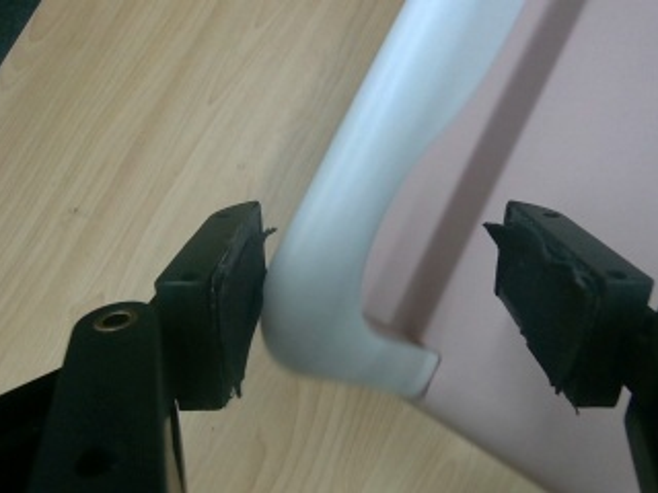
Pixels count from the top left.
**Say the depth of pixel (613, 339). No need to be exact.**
Close to 74 millimeters.

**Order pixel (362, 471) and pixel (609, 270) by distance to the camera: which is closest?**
Pixel (609, 270) is closer.

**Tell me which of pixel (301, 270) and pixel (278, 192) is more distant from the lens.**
Pixel (278, 192) is the more distant one.

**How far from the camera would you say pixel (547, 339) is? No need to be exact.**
87 millimeters from the camera.

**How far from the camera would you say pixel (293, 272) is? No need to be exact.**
99 millimeters or so.

